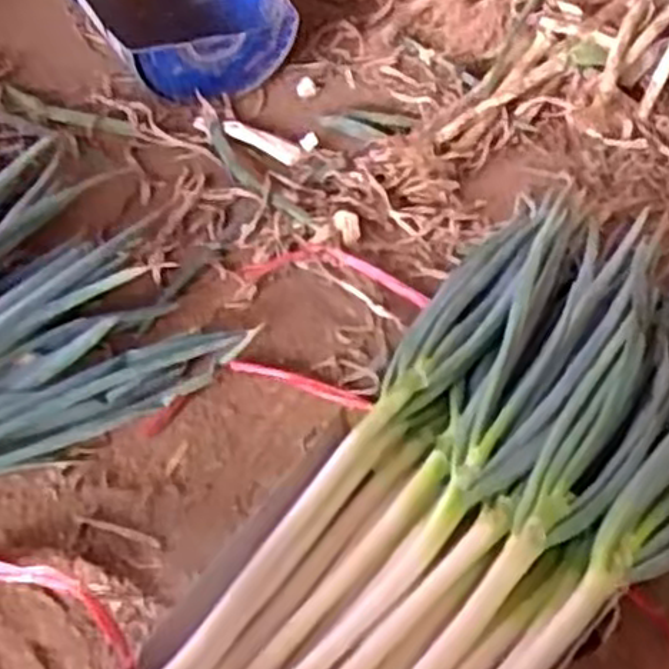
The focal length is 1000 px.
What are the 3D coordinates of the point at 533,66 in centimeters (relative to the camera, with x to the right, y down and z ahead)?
(33.9, -45.5, 165.1)

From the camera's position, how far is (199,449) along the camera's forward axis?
1155mm

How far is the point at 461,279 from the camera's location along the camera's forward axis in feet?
4.021

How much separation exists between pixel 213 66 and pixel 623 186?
678mm

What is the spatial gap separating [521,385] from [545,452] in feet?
0.332

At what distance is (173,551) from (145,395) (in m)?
0.189

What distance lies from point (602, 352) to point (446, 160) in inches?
21.69

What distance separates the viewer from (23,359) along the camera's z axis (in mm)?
1205

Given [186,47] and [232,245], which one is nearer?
[232,245]

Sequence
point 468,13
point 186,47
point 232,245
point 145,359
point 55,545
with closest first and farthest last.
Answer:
point 55,545, point 145,359, point 232,245, point 186,47, point 468,13

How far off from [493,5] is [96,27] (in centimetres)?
70.7

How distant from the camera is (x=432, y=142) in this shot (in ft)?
4.958

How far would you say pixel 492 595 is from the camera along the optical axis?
0.912 m

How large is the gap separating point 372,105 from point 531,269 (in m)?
0.586

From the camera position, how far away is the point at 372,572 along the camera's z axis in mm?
962

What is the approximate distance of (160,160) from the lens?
152.3cm

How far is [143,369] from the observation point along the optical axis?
1190 millimetres

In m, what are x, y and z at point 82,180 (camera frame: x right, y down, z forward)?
(-0.345, -0.211, 1.376)

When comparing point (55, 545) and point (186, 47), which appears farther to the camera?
point (186, 47)

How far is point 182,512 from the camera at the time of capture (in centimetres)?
112.4

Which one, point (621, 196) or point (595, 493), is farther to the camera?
point (621, 196)

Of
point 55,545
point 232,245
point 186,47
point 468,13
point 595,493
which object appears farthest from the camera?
point 468,13

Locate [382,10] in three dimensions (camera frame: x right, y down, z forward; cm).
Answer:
(9.1, -61.7, 185.8)
